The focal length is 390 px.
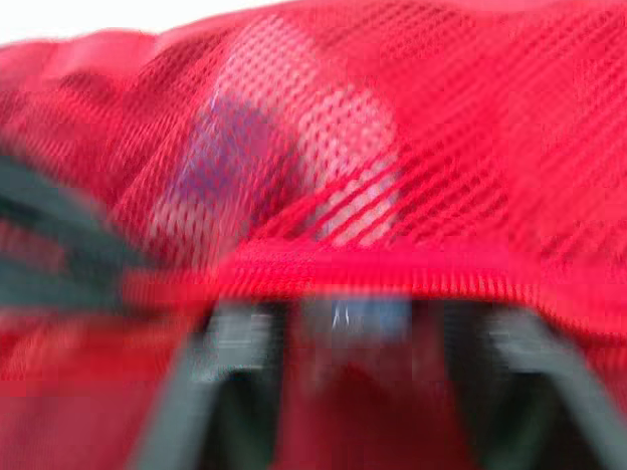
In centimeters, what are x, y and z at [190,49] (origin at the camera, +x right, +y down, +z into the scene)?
(-4.3, -6.4, 13.4)

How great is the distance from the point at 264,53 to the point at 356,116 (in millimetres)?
42

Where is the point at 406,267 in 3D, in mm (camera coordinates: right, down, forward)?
(15, 5, 63)

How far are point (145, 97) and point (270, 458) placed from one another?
11.6 cm

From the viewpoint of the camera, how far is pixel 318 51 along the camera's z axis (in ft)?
0.388

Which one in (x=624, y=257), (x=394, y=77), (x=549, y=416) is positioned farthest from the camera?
(x=394, y=77)

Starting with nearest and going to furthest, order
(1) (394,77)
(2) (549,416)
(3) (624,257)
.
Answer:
(2) (549,416), (3) (624,257), (1) (394,77)

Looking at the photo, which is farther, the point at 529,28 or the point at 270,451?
the point at 529,28

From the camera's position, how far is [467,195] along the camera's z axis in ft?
0.277

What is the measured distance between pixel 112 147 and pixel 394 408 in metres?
0.109

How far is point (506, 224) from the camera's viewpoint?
0.081 metres

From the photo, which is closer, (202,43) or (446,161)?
(446,161)

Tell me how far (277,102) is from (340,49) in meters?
0.029

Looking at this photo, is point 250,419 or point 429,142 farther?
point 429,142

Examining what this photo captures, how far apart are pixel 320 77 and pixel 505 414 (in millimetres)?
94

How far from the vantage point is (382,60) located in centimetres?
11.3

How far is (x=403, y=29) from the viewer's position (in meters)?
0.119

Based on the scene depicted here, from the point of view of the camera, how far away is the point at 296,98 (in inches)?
4.24

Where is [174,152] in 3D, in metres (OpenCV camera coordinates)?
(-0.040, -0.024, 0.110)

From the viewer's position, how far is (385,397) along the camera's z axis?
0.083 m

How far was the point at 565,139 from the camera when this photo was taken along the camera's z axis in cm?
9.1

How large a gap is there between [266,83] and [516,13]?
0.252 ft

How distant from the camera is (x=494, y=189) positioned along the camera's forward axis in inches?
3.35
